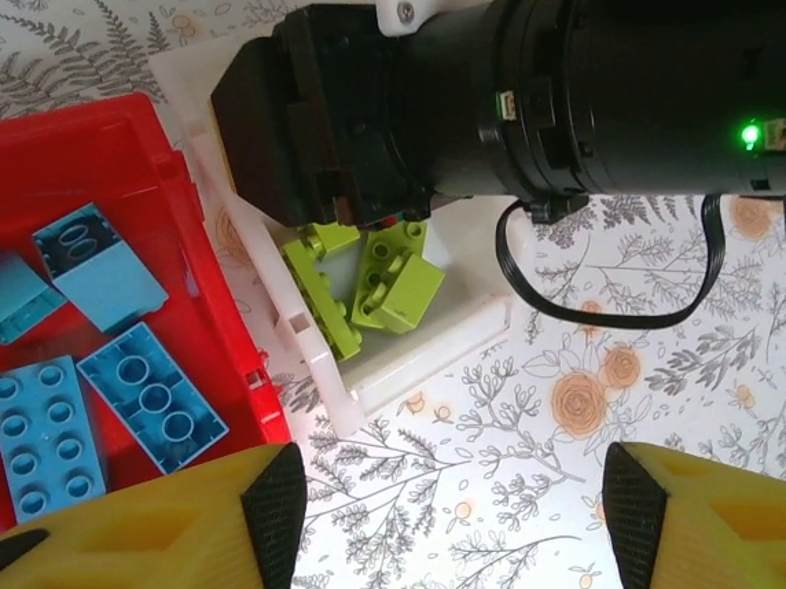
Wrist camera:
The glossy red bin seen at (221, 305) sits 20.4 cm from the camera.
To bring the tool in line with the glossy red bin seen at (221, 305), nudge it left.
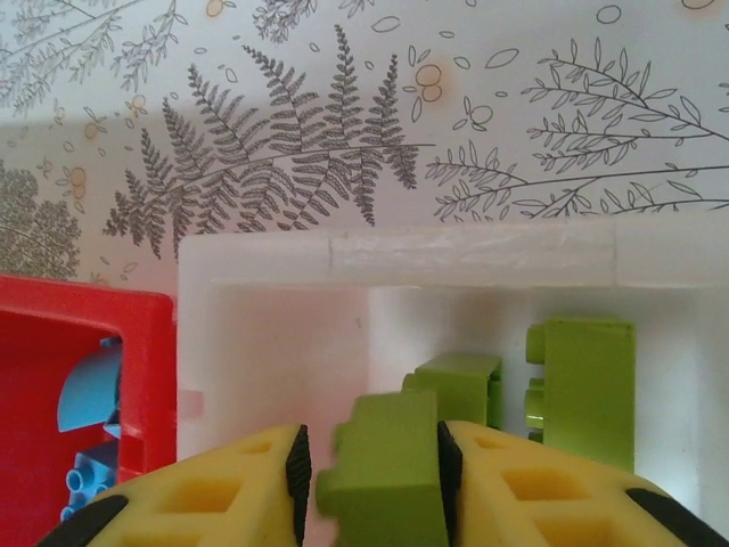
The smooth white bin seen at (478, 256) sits 6.9 cm from the camera.
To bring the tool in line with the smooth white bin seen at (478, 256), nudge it right.
